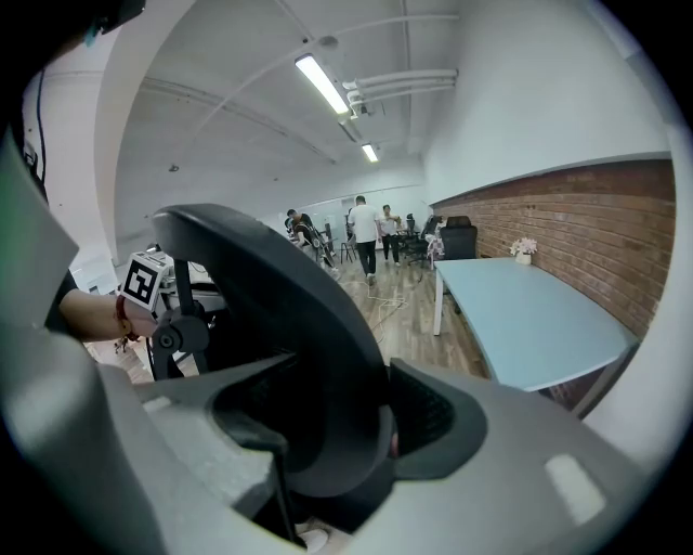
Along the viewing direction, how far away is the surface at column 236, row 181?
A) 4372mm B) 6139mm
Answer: A
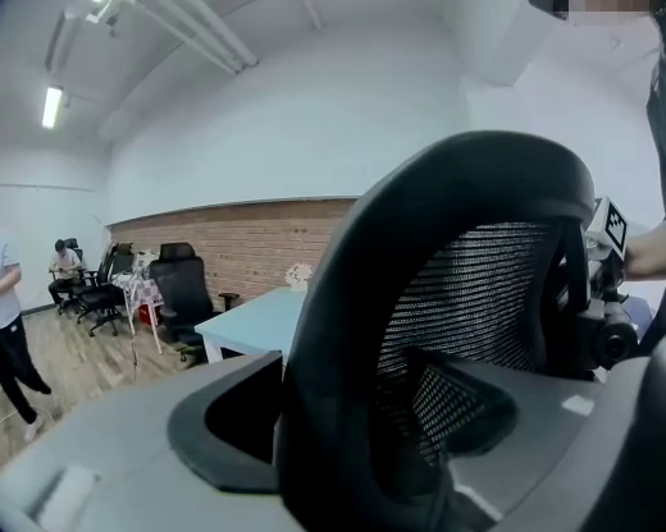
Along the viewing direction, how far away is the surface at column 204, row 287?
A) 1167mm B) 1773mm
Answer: B
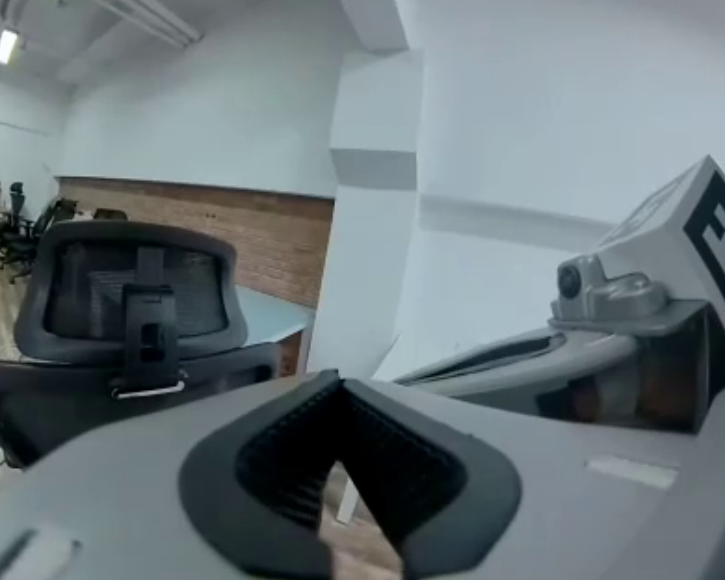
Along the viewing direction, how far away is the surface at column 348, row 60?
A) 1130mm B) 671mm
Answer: A
